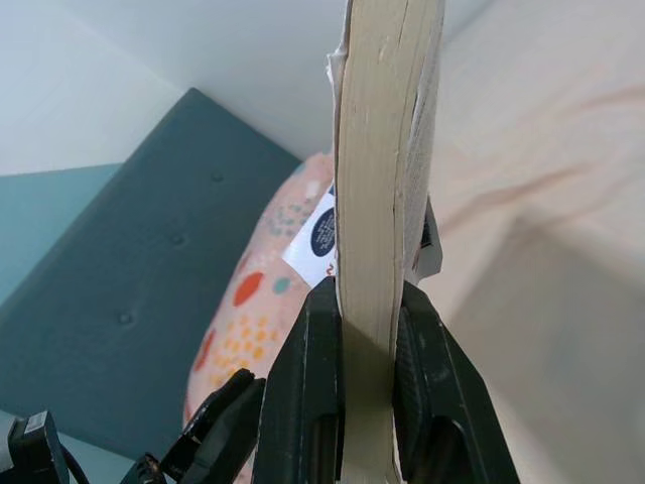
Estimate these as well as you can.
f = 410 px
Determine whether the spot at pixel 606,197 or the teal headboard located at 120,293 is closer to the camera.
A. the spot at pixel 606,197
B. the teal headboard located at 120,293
A
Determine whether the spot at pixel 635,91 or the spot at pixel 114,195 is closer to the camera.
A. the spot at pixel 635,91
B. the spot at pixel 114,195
A
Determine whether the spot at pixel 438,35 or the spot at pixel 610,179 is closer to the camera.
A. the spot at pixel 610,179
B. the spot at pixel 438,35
B
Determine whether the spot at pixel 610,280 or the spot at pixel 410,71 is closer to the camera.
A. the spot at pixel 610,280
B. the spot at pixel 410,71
B
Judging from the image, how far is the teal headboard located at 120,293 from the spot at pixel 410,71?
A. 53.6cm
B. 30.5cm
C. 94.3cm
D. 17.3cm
C
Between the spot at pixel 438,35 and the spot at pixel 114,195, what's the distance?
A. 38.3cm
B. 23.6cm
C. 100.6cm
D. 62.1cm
C
